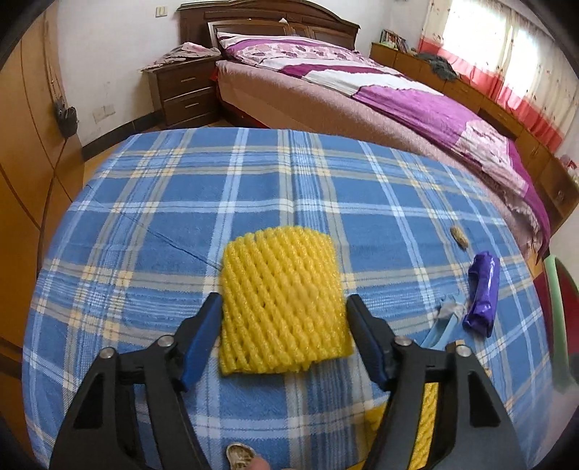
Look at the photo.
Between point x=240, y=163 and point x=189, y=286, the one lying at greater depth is point x=240, y=163.
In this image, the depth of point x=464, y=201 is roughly 0.226 m.
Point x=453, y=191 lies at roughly 0.233 m from the camera.
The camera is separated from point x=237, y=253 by 0.130 m.
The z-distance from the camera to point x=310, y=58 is 1.179 m.
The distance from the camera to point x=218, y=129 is 0.242 m.
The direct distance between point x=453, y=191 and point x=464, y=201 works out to 0.021 m.
